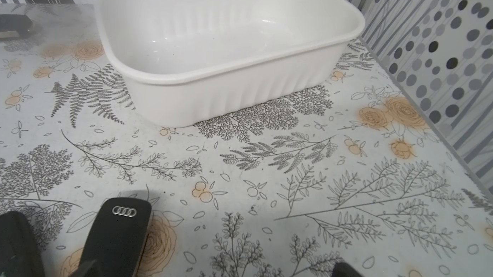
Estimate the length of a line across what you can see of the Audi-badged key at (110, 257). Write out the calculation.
True size ≈ 3.5 cm
Endpoints: (83, 249), (138, 267)
Apparent size = √((138 - 83)² + (267 - 249)²) = 58 px
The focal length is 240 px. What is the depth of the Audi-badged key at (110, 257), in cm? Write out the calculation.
Distance from the camera = focal length · true size / apparent size = 240 · 3.5 / 58 = 14.5 cm
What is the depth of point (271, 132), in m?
0.230
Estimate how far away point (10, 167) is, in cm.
19.3
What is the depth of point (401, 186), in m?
0.199
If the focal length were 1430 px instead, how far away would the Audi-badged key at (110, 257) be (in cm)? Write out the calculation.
Distance from the camera = focal length · true size / apparent size = 1430 · 3.5 / 58 = 86.3 cm
